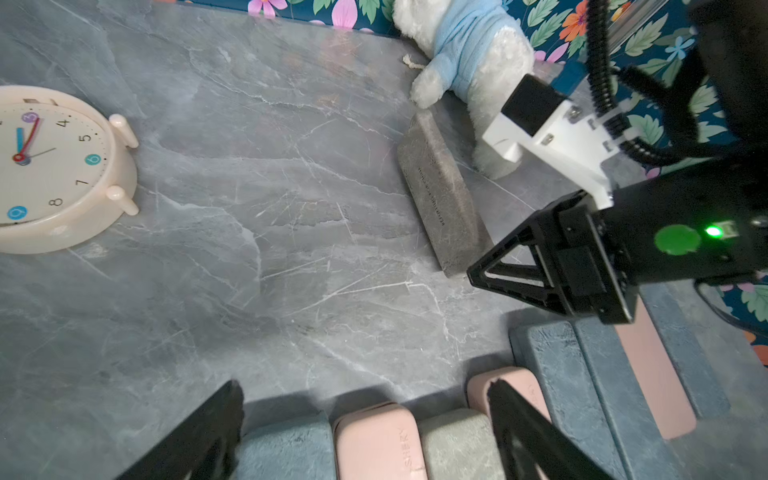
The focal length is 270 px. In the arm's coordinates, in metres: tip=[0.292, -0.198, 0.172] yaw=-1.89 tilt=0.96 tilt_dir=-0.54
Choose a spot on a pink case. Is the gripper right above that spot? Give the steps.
Pink case: at (377, 439)
Going straight down, the gripper lands at: (317, 387)
Offset right in the image ≈ 0.045 m
Offset up in the image ≈ -0.034 m
Image right, in the arm's axes = (cos(yaw), sin(yaw)) = (cos(-1.89), sin(-1.89)) = (-0.314, -0.949)
Image up, in the arm's axes = (-sin(yaw), cos(yaw)) = (0.949, -0.314)
Move = offset right * image right + offset up * image up = 0.045 * (-0.314, -0.949) + (-0.034) * (0.949, -0.314) = (-0.046, -0.032) m
Goal = tip + move = (0.292, -0.198) + (-0.046, -0.032) = (0.246, -0.230) m
Length of the move = sqrt((-0.046)^2 + (-0.032)^2) = 0.056 m
Lined up (within 0.02 m)? 0.056 >= 0.02, so no
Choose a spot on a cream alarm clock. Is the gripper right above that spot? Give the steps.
Cream alarm clock: at (68, 167)
Going straight down, the gripper lands at: (317, 387)
Offset right in the image ≈ -0.213 m
Offset up in the image ≈ 0.147 m
Image right, in the arm's axes = (cos(yaw), sin(yaw)) = (cos(-1.89), sin(-1.89)) = (-0.314, -0.949)
Image up, in the arm's axes = (-sin(yaw), cos(yaw)) = (0.949, -0.314)
Move = offset right * image right + offset up * image up = -0.213 * (-0.314, -0.949) + 0.147 * (0.949, -0.314) = (0.206, 0.156) m
Goal = tip + move = (0.292, -0.198) + (0.206, 0.156) = (0.498, -0.042) m
Length of the move = sqrt(0.206^2 + 0.156^2) = 0.258 m
Lined up (within 0.02 m)? 0.258 >= 0.02, so no
